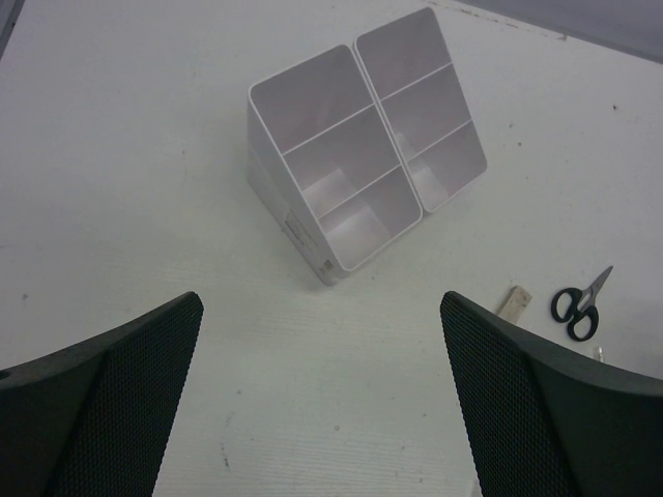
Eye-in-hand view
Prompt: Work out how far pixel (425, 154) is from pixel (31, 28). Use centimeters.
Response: 40.2 cm.

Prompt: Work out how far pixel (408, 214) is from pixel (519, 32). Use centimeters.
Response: 38.7 cm.

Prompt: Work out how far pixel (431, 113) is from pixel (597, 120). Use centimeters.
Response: 31.3 cm.

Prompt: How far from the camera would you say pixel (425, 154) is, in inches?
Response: 14.5 in.

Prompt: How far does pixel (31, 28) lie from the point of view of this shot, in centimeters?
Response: 39.2 cm.

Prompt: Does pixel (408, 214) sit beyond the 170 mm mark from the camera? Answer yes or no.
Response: Yes.

